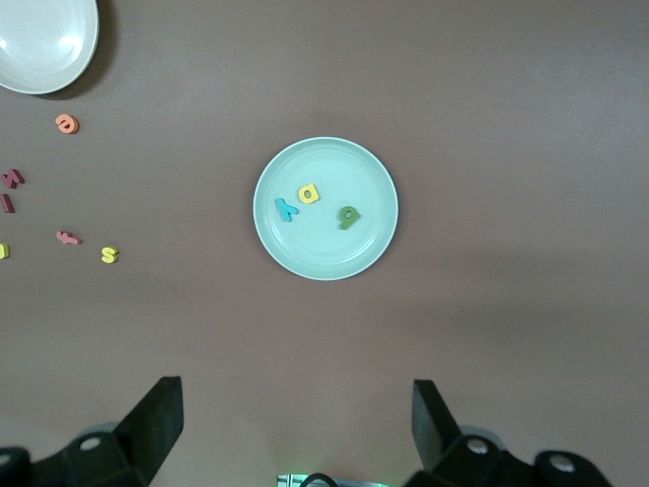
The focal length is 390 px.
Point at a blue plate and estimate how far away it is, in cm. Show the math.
Pixel: (300, 232)
Opposite edges: (254, 208), (398, 208)
Span in pixels = 398 − 254 = 144 px
True span ≈ 19.9 cm
Distance = focal length × true span ÷ span in pixels = 390 × 19.9 ÷ 144 = 53.9 cm
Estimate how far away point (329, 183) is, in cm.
55.1
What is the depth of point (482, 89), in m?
0.514
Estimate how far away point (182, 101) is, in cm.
54.0
